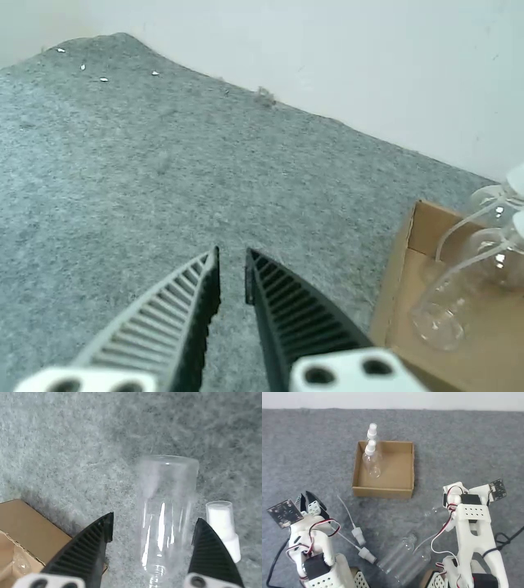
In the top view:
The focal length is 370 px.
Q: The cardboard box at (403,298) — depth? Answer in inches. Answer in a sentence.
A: The distance between the lens and the cardboard box at (403,298) is 12.6 inches.
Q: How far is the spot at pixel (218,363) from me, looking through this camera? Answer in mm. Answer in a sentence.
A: From the lens, the spot at pixel (218,363) is about 239 millimeters away.
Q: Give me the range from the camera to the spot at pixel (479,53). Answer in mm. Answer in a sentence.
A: The spot at pixel (479,53) is at a depth of 396 millimeters.
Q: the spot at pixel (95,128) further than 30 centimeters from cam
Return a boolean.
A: true
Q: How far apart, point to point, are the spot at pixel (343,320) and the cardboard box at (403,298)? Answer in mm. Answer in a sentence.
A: A string stretched from the spot at pixel (343,320) to the cardboard box at (403,298) would measure 256 millimeters.
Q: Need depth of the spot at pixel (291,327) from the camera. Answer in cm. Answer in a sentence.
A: The spot at pixel (291,327) has a depth from the camera of 9.4 centimeters.
